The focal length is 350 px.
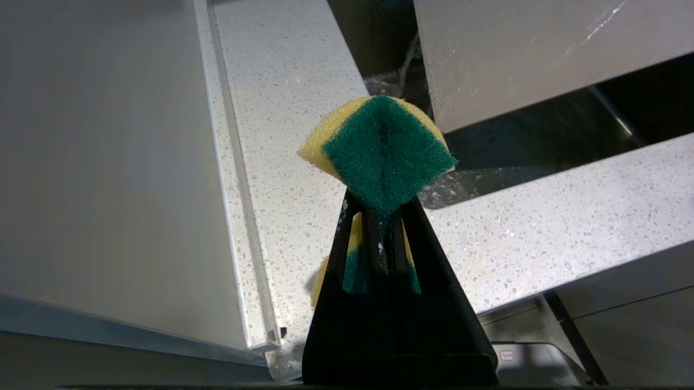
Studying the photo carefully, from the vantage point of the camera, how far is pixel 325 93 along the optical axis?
41.3 centimetres

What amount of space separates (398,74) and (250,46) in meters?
0.351

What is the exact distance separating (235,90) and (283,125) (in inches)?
3.45

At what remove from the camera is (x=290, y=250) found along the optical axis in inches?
12.75

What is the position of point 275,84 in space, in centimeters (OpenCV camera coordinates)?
(-8.7, -14.1, 42.4)

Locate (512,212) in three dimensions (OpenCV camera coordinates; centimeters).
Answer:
(15.7, 1.1, 33.2)

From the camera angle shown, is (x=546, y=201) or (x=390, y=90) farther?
(x=390, y=90)

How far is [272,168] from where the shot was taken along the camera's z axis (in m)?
0.366

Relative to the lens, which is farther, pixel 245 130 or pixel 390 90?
pixel 390 90

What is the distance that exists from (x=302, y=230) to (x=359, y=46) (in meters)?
0.448

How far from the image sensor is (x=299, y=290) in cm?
30.8

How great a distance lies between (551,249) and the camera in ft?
1.028

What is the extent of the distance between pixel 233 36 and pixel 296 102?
15.6 cm

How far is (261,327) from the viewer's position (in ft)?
0.927

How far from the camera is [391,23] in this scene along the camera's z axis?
0.624m

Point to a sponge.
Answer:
(380, 145)

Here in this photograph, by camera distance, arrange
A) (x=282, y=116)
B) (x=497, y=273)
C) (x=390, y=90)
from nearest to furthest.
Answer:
(x=497, y=273) < (x=282, y=116) < (x=390, y=90)

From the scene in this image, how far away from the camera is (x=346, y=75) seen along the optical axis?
1.396ft
